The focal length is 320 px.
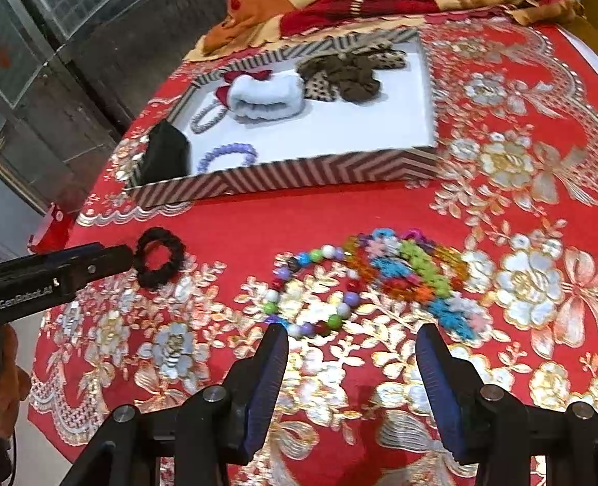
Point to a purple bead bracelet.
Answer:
(226, 150)

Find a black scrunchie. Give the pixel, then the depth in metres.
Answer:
(159,257), 0.299 metres

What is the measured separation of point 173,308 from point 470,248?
241mm

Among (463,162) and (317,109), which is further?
(317,109)

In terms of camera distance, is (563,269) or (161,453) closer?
(161,453)

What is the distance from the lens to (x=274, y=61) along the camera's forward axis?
0.39 m

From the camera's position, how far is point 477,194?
0.21m

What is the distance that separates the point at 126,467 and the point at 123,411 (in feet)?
0.07

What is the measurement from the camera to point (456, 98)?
0.27 m

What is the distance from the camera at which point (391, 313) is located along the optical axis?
0.626 ft

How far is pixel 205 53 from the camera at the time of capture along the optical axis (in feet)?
1.92

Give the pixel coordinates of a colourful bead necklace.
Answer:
(313, 292)

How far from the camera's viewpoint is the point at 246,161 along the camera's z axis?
30.7 cm

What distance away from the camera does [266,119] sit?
34.6 centimetres

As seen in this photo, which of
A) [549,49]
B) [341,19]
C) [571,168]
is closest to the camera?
[571,168]

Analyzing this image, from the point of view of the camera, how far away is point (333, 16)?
444mm

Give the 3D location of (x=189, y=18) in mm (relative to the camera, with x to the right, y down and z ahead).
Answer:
(-354, -661, 739)

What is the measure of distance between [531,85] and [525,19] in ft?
0.66

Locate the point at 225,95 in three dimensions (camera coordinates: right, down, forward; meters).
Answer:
(-0.092, -0.173, 0.343)

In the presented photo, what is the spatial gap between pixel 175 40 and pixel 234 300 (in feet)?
3.15

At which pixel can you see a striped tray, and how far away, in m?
[292, 176], 0.257 m
